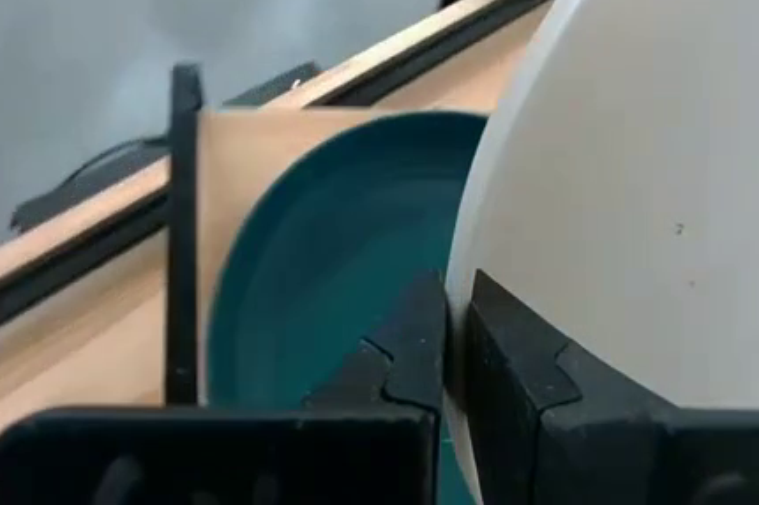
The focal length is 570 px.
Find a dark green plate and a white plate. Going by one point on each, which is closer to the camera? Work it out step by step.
Dark green plate: at (346, 233), depth ≈ 23.1 cm
White plate: at (713, 198), depth ≈ 12.3 cm
Depths: 12.3 < 23.1
Answer: white plate
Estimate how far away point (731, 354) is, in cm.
13.3
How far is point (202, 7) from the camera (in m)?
1.38
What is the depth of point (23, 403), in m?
0.33
